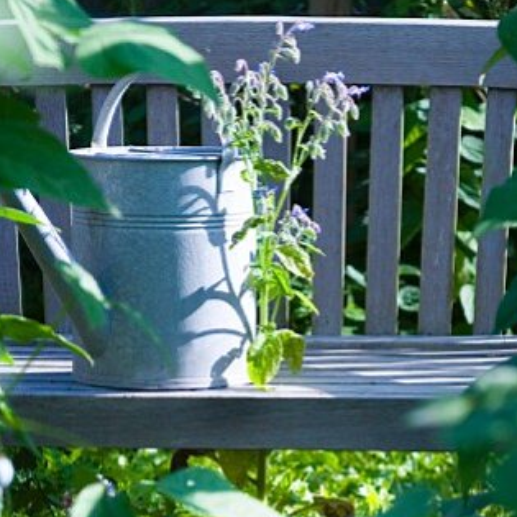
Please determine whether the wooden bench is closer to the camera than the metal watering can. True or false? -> false
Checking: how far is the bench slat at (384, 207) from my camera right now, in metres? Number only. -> 4.1
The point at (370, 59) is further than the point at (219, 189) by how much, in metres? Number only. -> 0.7
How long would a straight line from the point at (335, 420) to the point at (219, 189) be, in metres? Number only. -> 0.3
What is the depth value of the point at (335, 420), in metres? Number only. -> 3.4
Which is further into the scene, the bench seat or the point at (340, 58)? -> point at (340, 58)
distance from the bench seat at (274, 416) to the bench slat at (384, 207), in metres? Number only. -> 0.8
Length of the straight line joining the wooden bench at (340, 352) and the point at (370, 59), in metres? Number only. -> 0.4
